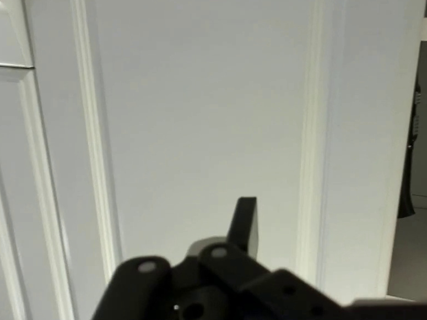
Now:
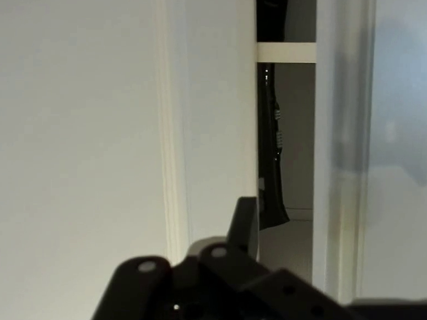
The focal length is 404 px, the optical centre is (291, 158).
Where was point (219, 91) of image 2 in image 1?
[373, 73]
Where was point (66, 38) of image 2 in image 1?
[214, 7]
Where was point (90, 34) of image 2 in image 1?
[239, 4]
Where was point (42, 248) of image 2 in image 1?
[171, 218]
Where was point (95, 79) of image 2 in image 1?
[239, 53]
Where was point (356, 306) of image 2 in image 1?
on the gripper
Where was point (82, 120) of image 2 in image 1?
[222, 95]
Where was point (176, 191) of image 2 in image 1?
[310, 178]
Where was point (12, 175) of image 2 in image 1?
[149, 144]
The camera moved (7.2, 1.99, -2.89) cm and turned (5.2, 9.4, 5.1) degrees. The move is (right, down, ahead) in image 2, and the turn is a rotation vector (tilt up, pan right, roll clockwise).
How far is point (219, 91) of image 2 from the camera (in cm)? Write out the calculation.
In image 1: (373, 73)
Lens distortion: small
Corrected for the turn = (373, 73) rotated by (-5.2, -9.4, -5.1) degrees = (299, 108)
Parallax in x = 299 - 219 = 80 px
Pixels from centre = 299 - 291 = 8 px
Depth = (focal length * move right - pixels from centre * move ahead) / parallax = (404 * 7.2 - 8 * (-2.89)) / 80 = (2908.8 - (-23.12)) / 80 = 2931.92 / 80 = 36.6 cm
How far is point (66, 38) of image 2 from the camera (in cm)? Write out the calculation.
In image 1: (214, 7)
Lens distortion: small
Corrected for the turn = (214, 7) rotated by (-5.2, -9.4, -5.1) degrees = (134, 52)
Parallax in x = 134 - 66 = 68 px
Pixels from centre = 134 - 291 = -157 px
Depth = (focal length * move right - pixels from centre * move ahead) / parallax = (404 * 7.2 - (-157) * (-2.89)) / 68 = (2908.8 - 453.73) / 68 = 2455.07 / 68 = 36.1 cm
